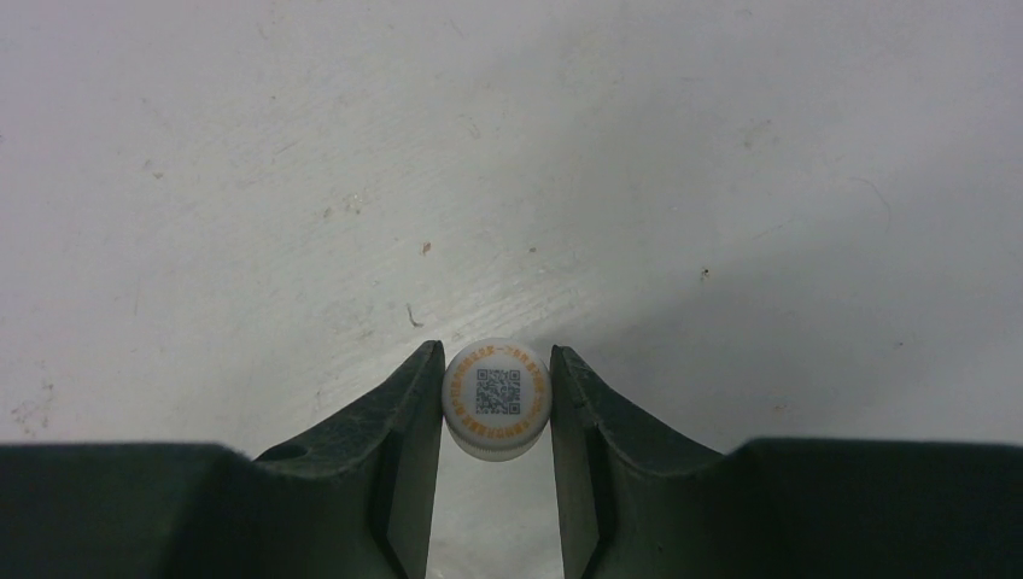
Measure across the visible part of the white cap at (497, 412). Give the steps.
True span ≈ 3.0 cm
Opposite edges: (497, 339), (497, 461)
Apparent span = 461 - 339 = 122 px
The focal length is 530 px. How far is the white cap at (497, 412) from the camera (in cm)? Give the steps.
Distance from the camera = focal length × true span / apparent span = 530 × 3.0 / 122 = 13.0 cm
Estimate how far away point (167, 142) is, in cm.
23.6
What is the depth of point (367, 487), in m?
0.063
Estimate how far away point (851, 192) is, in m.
0.182
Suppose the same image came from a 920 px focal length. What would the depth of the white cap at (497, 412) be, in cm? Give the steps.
Distance from the camera = focal length × true span / apparent span = 920 × 3.0 / 122 = 22.6 cm
